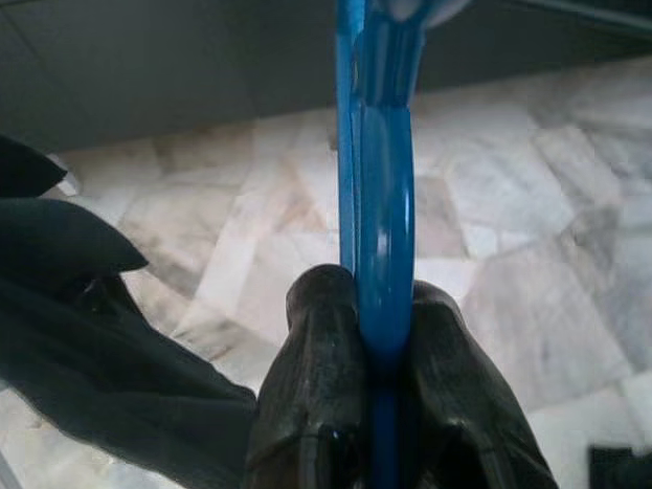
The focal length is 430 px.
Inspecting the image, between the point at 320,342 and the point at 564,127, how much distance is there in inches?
50.52

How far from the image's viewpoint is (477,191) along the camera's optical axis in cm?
104.2

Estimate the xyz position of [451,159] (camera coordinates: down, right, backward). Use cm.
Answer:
(-22.5, 33.3, -111.3)

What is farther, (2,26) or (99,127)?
(99,127)

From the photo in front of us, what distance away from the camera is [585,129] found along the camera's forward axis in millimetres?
1108

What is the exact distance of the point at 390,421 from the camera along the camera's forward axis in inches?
2.70

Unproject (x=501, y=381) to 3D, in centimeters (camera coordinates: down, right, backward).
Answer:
(2.0, 2.6, -6.2)

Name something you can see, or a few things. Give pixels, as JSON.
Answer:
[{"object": "blue hanger", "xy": [377, 216]}]

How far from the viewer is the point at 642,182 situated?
98.7cm

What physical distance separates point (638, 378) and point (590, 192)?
0.441 meters

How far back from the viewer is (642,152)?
3.408 feet

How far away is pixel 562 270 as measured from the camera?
895 millimetres

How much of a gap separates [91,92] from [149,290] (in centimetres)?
45.4

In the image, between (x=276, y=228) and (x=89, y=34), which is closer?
(x=89, y=34)

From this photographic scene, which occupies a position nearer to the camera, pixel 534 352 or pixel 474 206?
pixel 534 352

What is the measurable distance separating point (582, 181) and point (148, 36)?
1022mm

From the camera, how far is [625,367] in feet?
2.550

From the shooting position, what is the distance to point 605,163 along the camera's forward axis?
40.70 inches
